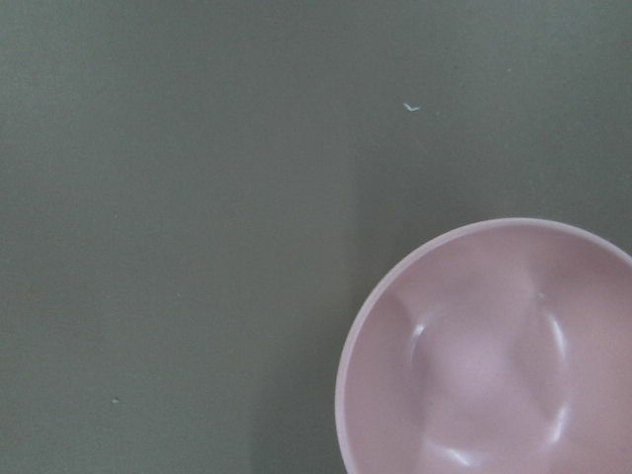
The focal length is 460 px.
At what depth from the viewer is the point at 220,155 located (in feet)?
0.716

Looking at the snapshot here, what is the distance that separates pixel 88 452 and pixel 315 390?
111 mm

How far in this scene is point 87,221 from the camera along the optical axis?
21.7cm

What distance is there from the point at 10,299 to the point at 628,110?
0.310m

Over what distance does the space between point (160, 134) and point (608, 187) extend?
217mm

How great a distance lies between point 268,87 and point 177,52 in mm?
46

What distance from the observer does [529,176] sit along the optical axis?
0.222m

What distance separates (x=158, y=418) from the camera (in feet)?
0.711

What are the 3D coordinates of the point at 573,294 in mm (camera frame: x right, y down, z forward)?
(110, 24, 197)

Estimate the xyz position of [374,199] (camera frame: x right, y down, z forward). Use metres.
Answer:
(0.028, -0.019, 0.220)

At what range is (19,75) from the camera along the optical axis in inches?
8.50

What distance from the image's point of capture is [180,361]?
0.217 m

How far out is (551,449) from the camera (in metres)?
0.205

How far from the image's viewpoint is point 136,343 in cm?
21.7

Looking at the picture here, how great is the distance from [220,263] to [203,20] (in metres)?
0.116

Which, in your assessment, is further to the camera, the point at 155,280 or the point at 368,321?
the point at 155,280

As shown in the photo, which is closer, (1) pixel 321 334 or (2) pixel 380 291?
(2) pixel 380 291

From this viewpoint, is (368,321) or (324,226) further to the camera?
(324,226)

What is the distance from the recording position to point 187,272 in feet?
0.715

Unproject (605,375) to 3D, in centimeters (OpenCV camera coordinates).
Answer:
(12.3, 5.8, 19.5)

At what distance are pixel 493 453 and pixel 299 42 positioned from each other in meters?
0.212
